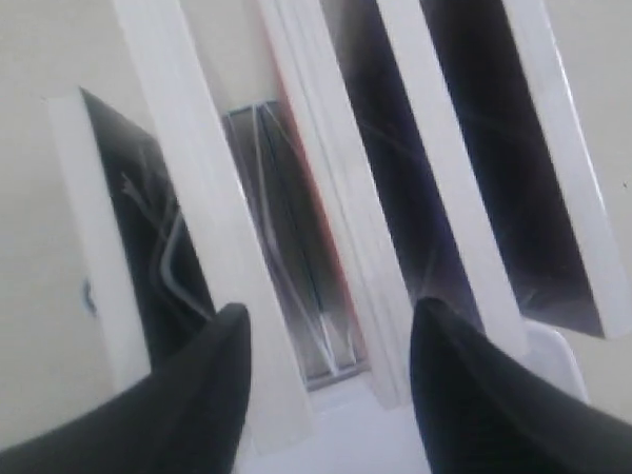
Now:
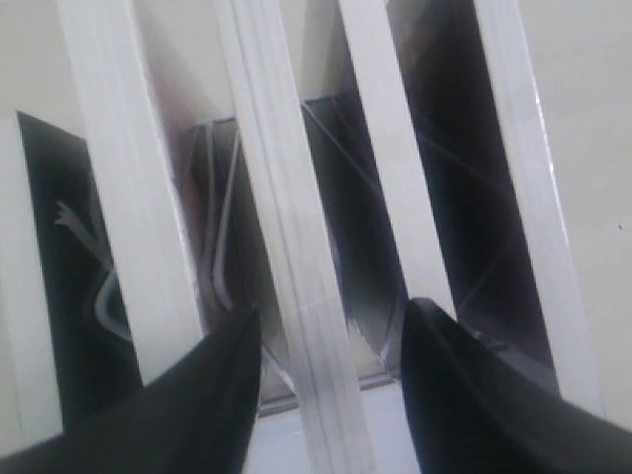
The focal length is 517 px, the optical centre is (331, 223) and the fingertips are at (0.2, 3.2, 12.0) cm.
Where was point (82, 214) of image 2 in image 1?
[137, 183]
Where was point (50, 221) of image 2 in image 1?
[118, 191]
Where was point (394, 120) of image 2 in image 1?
[435, 96]
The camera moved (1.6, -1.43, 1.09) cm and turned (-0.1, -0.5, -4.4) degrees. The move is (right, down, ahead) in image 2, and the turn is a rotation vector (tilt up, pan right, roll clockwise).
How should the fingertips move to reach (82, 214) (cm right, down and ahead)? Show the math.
In image 1: (137, 183)
Lens distortion: small
With the camera's turn undone = (137, 183) rotated by (0.1, 0.5, 4.4) degrees = (146, 168)
Disparity in x = 146 - 82 = 64 px
Pixels from centre = 146 - 331 = -185 px
Depth = (focal length * move right - pixels from centre * move ahead) / disparity = (517 * 1.6 - (-185) * 1.09) / 64 = (827.2 - (-201.65)) / 64 = 1028.85 / 64 = 16.1 cm
Right of the camera = (x - centre x) * depth / focal length = (82 - 331) * 16.1 / 517 = -7.8 cm
Down from the camera = (y - centre y) * depth / focal length = (214 - 223) * 16.1 / 517 = -0.3 cm
From the fingertips = (right, down, depth) - fingertips = (-7.8, -0.3, 16.1) - (0.2, 3.2, 12.0) = (-8.0, -3.5, 4.1) cm
Between the fingers? no
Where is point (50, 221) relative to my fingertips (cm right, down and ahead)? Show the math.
In image 1: (118, 191)
Lens distortion: small
With the camera's turn undone = (118, 191) rotated by (0.1, 0.5, 4.4) degrees = (126, 174)
Disparity in x = 126 - 50 = 76 px
Pixels from centre = 126 - 331 = -205 px
Depth = (focal length * move right - pixels from centre * move ahead) / disparity = (517 * 1.6 - (-205) * 1.09) / 76 = (827.2 - (-223.45)) / 76 = 1050.65 / 76 = 13.8 cm
Right of the camera = (x - centre x) * depth / focal length = (50 - 331) * 13.8 / 517 = -7.5 cm
Down from the camera = (y - centre y) * depth / focal length = (221 - 223) * 13.8 / 517 = -0.1 cm
From the fingertips = (right, down, depth) - fingertips = (-7.5, -0.1, 13.8) - (0.2, 3.2, 12.0) = (-7.7, -3.3, 1.8) cm
Between the fingers? no
